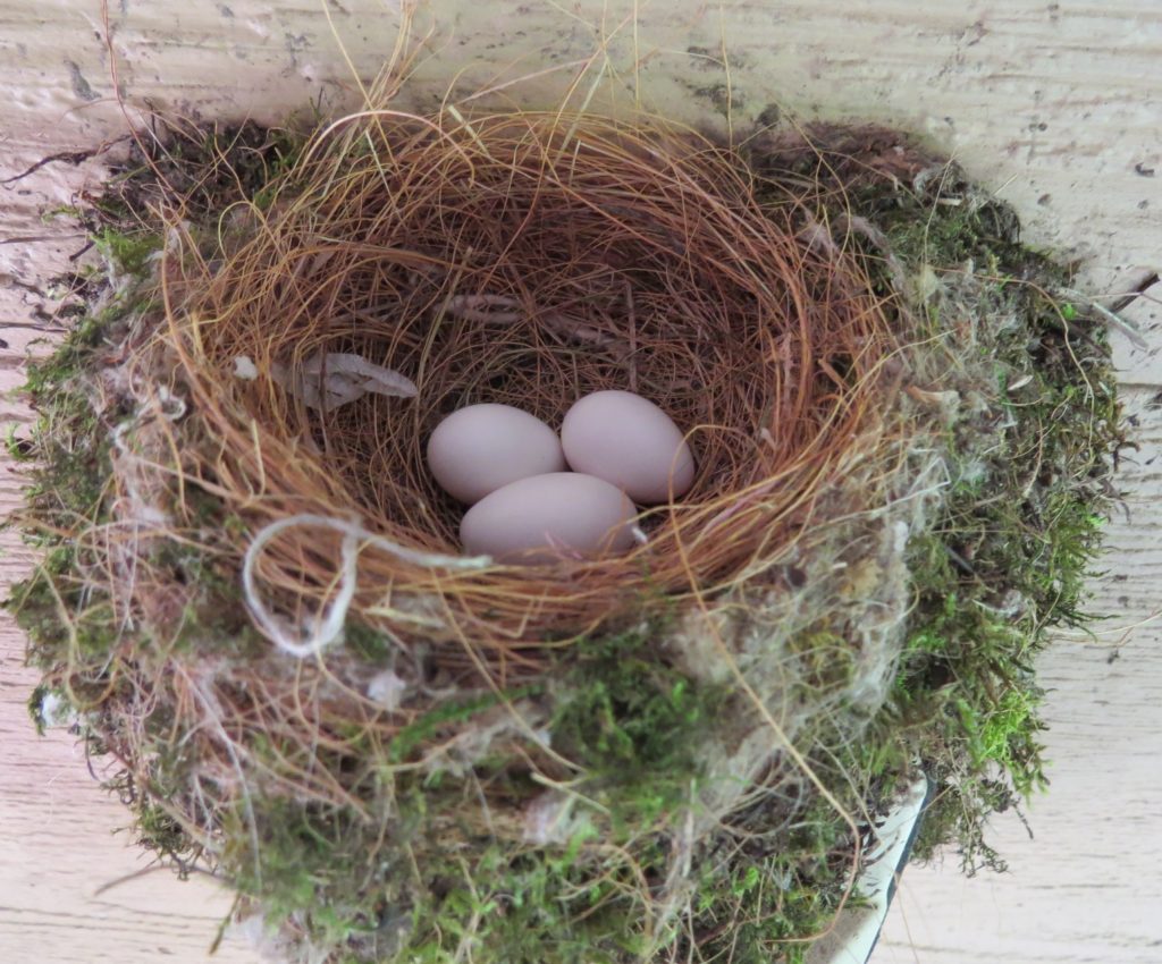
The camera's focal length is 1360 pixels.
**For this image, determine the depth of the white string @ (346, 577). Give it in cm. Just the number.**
11.6

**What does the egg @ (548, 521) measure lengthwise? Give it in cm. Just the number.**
1.9

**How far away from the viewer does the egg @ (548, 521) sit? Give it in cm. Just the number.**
14.6

